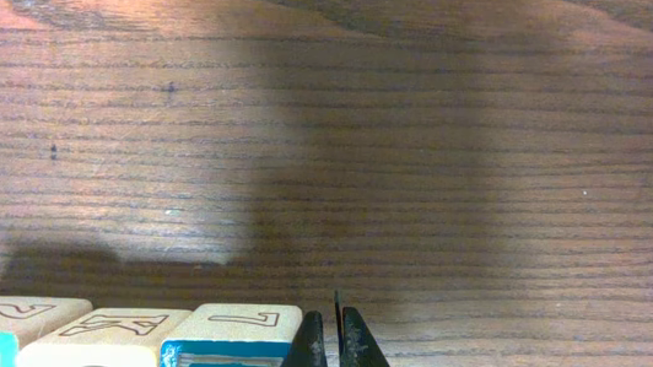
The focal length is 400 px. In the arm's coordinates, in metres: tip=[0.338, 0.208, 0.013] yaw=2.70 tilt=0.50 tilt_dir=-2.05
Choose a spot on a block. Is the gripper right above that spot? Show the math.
Block: at (224, 350)
Going straight down, the gripper lands at: (320, 324)
Offset right in the picture ≈ -0.021 m
Offset up in the picture ≈ 0.001 m
Picture right, in the arm's axes = (cos(yaw), sin(yaw)) = (cos(2.70), sin(2.70)) = (-0.904, 0.427)
Picture up, in the arm's axes = (-sin(yaw), cos(yaw)) = (-0.427, -0.904)
Move = offset right × picture right + offset up × picture up = -0.021 × (-0.904, 0.427) + 0.001 × (-0.427, -0.904) = (0.019, -0.010) m
Goal = tip + move = (0.338, 0.208) + (0.019, -0.010) = (0.357, 0.198) m
Distance to move = √(0.019² + (-0.010)²) = 0.021 m
Lined up (within 0.02 m)? 0.021 ≥ 0.02, so no
